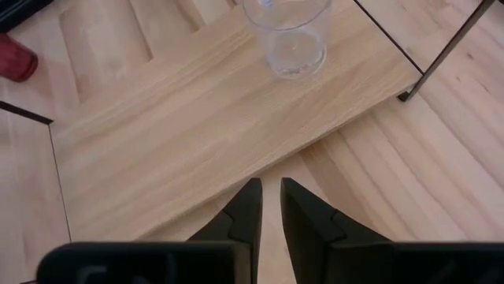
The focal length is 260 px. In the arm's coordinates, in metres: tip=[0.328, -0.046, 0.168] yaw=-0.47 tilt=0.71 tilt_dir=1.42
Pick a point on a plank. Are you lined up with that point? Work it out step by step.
Plank: pixel (205, 115)
Where the gripper would land if it went straight down: (306, 210)
Offset right in the image ≈ -0.101 m
Offset up in the image ≈ 0.102 m
Image right, in the arm's axes = (cos(yaw), sin(yaw)) = (cos(-0.47), sin(-0.47)) = (0.892, -0.453)
Image up, in the arm's axes = (-sin(yaw), cos(yaw)) = (0.453, 0.892)
Move = offset right × image right + offset up × image up = -0.101 × (0.892, -0.453) + 0.102 × (0.453, 0.892) = (-0.044, 0.137) m
Target = tip + move = (0.328, -0.046) + (-0.044, 0.137) = (0.284, 0.091) m
Length of the move = √((-0.044)² + 0.137²) = 0.144 m
Lined up (within 0.02 m)? 0.144 ≥ 0.02, so no
